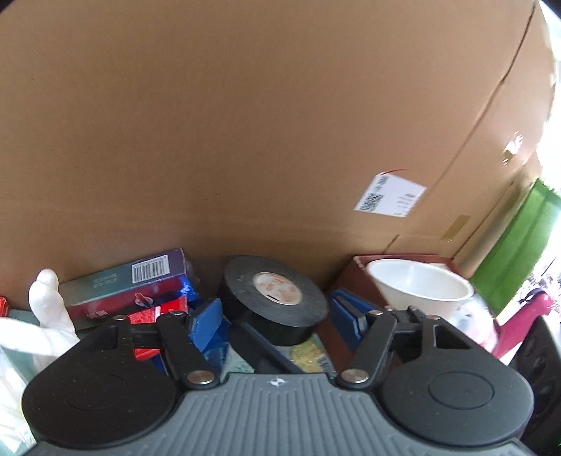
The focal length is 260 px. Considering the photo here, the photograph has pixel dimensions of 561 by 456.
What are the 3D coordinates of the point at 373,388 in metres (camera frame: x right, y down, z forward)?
(0.025, 0.039, 0.056)

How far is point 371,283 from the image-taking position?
222 mm

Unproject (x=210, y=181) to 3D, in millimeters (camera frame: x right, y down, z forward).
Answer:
(-37, -31, 140)

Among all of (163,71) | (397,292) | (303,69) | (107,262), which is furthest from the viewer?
(397,292)

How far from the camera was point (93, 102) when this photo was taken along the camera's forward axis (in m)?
0.082

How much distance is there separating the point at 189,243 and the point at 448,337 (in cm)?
15.4

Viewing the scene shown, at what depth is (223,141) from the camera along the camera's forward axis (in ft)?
0.410

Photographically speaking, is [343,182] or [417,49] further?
[343,182]

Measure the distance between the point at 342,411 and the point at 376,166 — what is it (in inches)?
6.63

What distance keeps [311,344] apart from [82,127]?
257 millimetres

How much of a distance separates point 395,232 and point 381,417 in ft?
0.796

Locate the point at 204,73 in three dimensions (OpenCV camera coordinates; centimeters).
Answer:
(-3.2, -7.3, 9.6)

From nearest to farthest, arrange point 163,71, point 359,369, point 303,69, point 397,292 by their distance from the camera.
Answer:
1. point 359,369
2. point 163,71
3. point 303,69
4. point 397,292

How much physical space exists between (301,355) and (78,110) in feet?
0.829

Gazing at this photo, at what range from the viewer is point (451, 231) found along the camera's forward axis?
342mm

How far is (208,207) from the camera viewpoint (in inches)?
5.97

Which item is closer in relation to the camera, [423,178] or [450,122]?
[450,122]

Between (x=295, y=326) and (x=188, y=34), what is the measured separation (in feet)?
0.519

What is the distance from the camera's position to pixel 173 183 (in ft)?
0.430

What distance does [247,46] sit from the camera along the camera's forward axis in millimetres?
92

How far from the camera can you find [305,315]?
158mm

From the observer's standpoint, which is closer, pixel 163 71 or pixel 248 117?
pixel 163 71

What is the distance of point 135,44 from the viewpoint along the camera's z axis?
0.240ft
